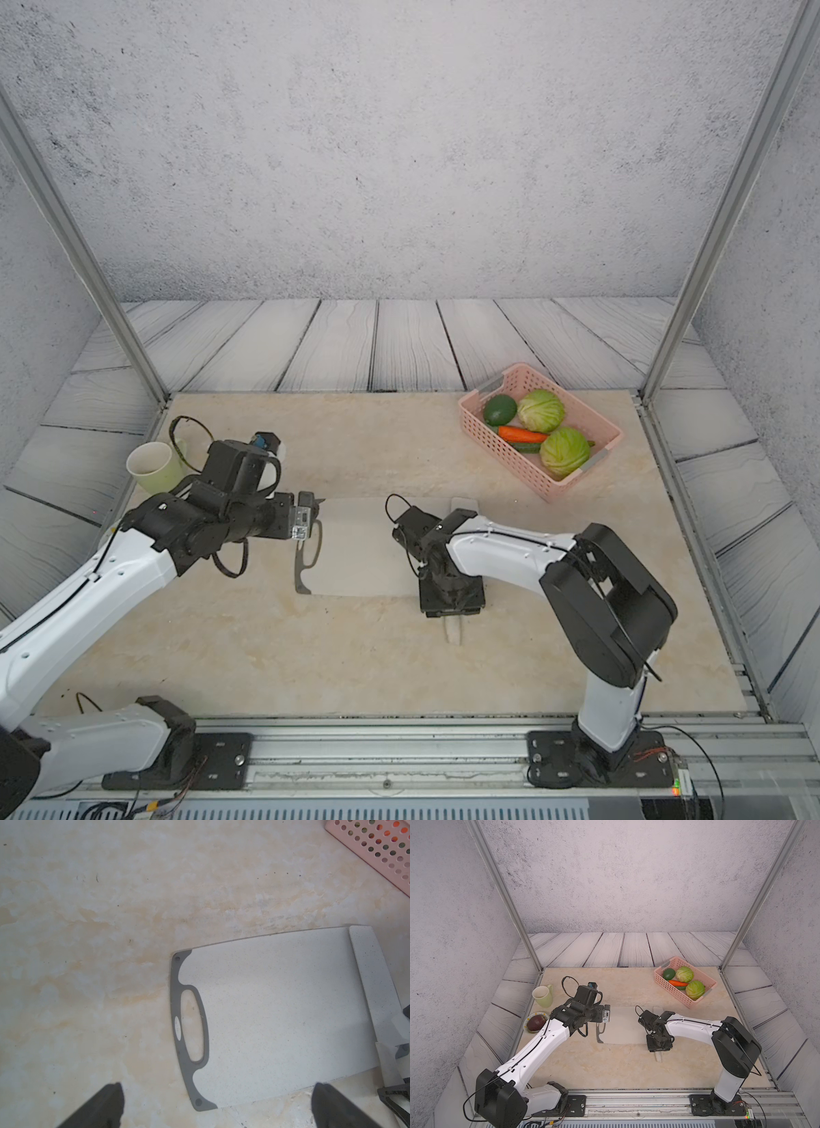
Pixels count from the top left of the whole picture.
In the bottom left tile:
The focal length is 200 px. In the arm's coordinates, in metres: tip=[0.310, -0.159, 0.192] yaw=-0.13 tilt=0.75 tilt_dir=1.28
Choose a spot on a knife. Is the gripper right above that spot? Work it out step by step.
Knife: pixel (370, 976)
Going straight down, the gripper lands at: (189, 1049)
Gap right in the picture ≈ 0.276 m
Gap up in the picture ≈ 0.095 m
Picture right, in the arm's axes = (cos(yaw), sin(yaw)) = (cos(-0.13), sin(-0.13)) = (0.992, -0.130)
Picture up, in the arm's axes = (-sin(yaw), cos(yaw)) = (0.130, 0.992)
Move = gap right × picture right + gap up × picture up = 0.276 × (0.992, -0.130) + 0.095 × (0.130, 0.992) = (0.286, 0.058) m
New position = tip + move = (0.310, -0.159) + (0.286, 0.058) = (0.596, -0.101) m
Length of the move = √(0.286² + 0.058²) = 0.292 m
Lined up (within 0.02 m)? 0.292 ≥ 0.02, so no
